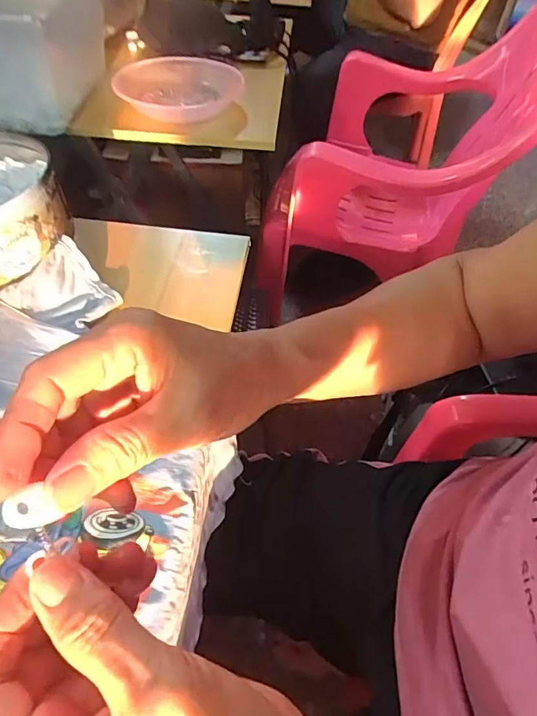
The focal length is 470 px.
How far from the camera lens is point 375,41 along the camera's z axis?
130.2 cm

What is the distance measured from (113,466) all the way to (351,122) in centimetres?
118.1

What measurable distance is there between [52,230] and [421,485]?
44.8 centimetres

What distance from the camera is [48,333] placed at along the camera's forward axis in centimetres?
41.8

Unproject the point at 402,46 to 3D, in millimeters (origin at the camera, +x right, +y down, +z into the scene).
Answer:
(348, -808, 1229)

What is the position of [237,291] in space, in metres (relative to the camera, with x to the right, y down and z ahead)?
(-0.034, -0.072, 0.519)

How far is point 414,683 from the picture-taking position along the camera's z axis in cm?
31.6

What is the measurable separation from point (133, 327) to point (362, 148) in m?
1.101

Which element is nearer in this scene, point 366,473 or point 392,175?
point 366,473

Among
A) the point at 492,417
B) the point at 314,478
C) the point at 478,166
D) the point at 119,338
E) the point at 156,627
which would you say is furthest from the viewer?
the point at 478,166

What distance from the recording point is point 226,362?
21.4 cm

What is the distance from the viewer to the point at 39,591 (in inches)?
6.56

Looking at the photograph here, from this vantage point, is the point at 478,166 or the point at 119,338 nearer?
the point at 119,338

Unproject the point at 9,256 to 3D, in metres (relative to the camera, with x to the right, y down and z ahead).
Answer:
(-0.242, -0.095, 0.442)

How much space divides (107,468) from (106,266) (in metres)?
0.347

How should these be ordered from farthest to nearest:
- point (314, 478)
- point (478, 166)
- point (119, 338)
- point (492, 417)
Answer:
point (478, 166)
point (314, 478)
point (492, 417)
point (119, 338)

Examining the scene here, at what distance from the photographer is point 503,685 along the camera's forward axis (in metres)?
0.245

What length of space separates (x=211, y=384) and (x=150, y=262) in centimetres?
32.3

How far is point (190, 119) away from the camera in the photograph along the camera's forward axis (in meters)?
0.687

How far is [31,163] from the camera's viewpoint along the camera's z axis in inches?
21.26

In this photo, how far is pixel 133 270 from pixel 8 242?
0.115 m

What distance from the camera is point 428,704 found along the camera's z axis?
302mm

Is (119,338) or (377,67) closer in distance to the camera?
(119,338)
